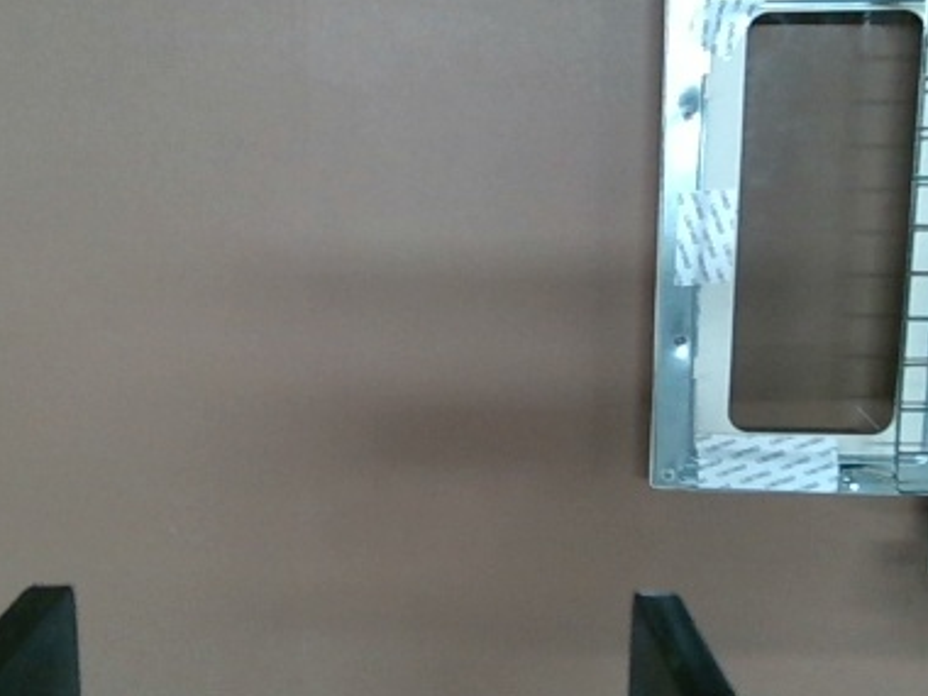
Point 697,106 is 36 mm above the tabletop.
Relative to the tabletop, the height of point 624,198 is 0 mm.
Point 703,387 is 36 mm above the tabletop.
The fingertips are 394 mm off the tabletop.
